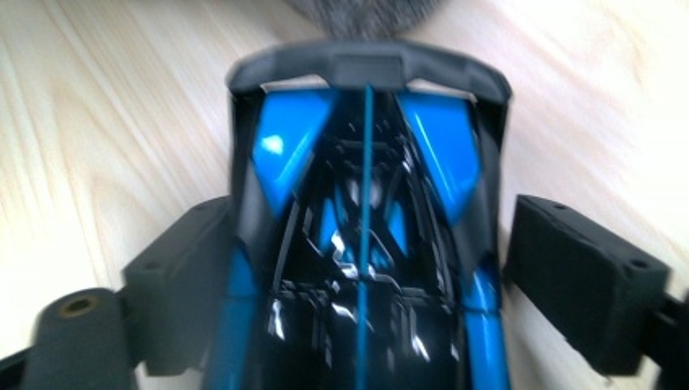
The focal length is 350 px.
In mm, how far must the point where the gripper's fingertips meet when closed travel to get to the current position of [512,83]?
71

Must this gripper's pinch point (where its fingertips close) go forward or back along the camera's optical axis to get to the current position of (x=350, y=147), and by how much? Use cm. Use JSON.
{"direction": "back", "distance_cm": 3.8}

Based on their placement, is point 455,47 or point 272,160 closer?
point 272,160

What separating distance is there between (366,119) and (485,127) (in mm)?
26

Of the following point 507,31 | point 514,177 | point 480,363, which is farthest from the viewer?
point 507,31

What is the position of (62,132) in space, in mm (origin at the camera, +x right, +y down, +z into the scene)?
(-97, -21, 121)

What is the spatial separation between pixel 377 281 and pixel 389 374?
0.054 feet

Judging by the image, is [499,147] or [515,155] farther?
[515,155]

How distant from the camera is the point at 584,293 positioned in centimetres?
6.6

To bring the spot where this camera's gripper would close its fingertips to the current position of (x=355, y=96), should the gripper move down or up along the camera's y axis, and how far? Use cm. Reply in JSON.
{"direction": "up", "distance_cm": 2.8}

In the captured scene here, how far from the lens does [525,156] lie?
11.6cm

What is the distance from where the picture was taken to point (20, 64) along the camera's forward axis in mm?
132

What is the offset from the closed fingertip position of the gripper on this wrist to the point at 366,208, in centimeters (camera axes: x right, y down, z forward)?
(-0.4, -0.4, -4.1)

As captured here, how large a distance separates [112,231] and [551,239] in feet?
0.39

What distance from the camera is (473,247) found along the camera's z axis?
0.229 ft

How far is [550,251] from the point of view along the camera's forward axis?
7.4cm

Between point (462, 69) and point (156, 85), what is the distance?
10.8 centimetres

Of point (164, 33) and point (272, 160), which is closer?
point (272, 160)

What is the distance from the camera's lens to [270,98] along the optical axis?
7.7cm

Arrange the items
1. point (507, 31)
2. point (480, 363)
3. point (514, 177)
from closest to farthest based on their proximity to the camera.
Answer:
point (480, 363), point (514, 177), point (507, 31)

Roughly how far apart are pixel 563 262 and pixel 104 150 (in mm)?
137

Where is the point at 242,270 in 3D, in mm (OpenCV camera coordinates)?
(-20, 15, 69)

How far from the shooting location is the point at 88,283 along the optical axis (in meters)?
0.10

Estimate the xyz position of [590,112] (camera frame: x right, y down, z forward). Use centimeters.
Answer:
(8.6, -2.8, 12.2)

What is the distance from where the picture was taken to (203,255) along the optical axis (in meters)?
0.07

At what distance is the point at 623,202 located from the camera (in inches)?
4.35
